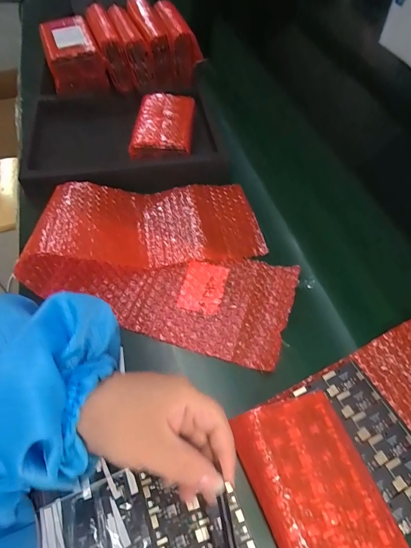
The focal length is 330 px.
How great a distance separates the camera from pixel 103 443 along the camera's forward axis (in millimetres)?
184

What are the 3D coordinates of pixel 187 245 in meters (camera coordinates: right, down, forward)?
(-0.023, -0.036, 0.428)

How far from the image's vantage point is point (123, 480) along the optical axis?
276 mm

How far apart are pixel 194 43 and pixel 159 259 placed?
0.411 metres

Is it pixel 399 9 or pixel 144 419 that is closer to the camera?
pixel 144 419

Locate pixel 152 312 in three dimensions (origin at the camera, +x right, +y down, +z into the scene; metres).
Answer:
(-0.061, 0.044, 0.377)

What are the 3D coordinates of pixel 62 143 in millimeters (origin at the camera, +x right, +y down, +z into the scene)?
(-313, -285, 745)

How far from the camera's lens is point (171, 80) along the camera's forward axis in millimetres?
642

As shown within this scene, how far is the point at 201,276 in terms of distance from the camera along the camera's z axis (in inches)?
16.10

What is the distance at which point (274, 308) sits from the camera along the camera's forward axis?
0.382m

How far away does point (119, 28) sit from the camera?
59.6 centimetres

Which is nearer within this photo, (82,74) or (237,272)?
(237,272)

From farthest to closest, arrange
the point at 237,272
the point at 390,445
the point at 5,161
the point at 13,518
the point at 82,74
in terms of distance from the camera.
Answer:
the point at 5,161 → the point at 82,74 → the point at 237,272 → the point at 390,445 → the point at 13,518

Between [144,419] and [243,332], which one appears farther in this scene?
[243,332]

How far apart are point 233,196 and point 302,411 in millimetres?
313

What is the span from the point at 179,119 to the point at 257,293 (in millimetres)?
314

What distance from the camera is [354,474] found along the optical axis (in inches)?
10.57

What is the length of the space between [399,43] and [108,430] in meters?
0.365

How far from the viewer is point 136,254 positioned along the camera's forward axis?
0.411 m

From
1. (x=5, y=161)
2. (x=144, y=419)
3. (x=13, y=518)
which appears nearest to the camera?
(x=144, y=419)

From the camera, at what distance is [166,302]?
1.267 feet

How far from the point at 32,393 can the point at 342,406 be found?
27.6 cm

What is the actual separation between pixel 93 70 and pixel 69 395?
2.024ft
